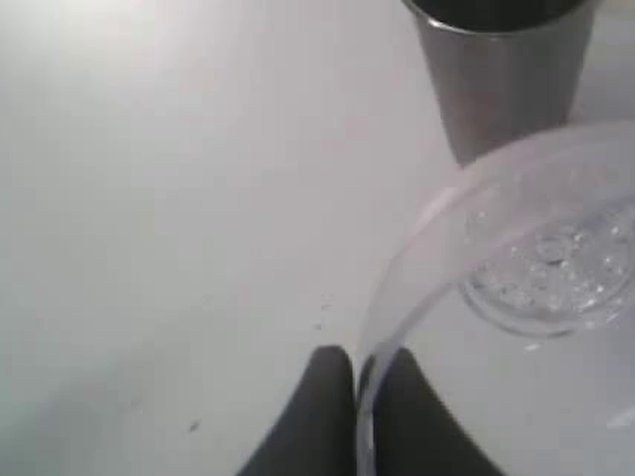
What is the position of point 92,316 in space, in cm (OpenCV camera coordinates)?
(-11.9, 4.1, 39.7)

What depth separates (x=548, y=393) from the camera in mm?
158

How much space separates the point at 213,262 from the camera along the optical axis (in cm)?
39.8

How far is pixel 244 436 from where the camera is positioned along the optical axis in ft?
1.141

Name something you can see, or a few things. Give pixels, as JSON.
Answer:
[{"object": "clear lid", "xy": [613, 348]}]

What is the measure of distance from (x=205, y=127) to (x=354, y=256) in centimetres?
13.2

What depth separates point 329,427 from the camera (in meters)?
0.091

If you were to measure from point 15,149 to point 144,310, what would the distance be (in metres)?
0.154

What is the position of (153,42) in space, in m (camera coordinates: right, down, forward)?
(-0.108, -0.130, 0.491)

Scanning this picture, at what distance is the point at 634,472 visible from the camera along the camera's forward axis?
0.506 ft

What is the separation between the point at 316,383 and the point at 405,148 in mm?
317

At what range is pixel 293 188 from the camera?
0.411m

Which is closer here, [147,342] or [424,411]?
[424,411]

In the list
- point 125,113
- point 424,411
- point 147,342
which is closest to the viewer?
point 424,411

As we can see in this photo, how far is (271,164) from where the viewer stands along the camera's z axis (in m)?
0.422

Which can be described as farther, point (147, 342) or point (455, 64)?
point (147, 342)

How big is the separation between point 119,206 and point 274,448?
0.360 meters

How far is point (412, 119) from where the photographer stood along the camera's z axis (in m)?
0.417
